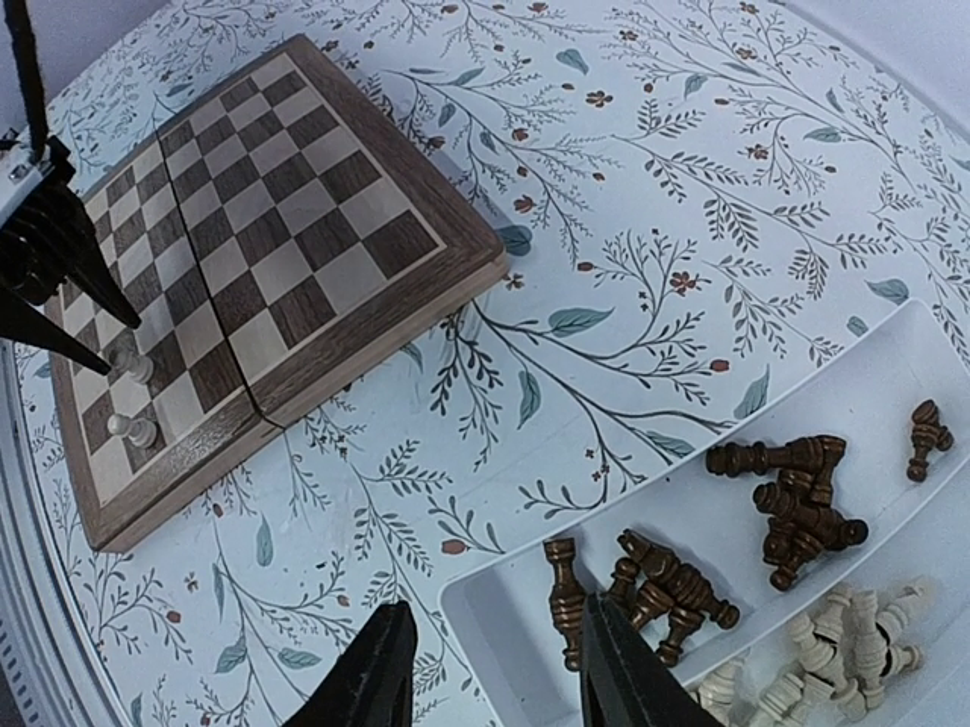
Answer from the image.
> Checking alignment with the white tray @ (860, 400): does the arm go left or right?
Right.
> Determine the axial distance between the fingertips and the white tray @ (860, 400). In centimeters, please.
12.0 centimeters.
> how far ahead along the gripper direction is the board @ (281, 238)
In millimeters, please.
207 millimeters.
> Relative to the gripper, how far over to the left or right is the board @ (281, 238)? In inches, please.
4.5 inches to the left.
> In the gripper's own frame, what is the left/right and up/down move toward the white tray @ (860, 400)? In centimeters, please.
18.6 centimeters to the right and 2.1 centimeters down.
